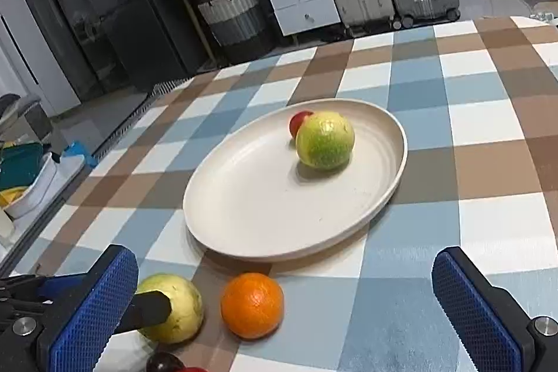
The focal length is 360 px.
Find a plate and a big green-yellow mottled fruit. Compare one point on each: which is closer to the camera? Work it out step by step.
Plate: pixel (253, 203), depth ≈ 31.1 cm
Big green-yellow mottled fruit: pixel (325, 139), depth ≈ 28.1 cm
Compare the depths: 28.1 < 31.1
Closer: big green-yellow mottled fruit
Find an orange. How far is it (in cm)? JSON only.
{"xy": [253, 301], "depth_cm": 19.2}
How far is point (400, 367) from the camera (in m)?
0.159
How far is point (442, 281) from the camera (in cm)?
10.3
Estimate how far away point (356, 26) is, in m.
1.817
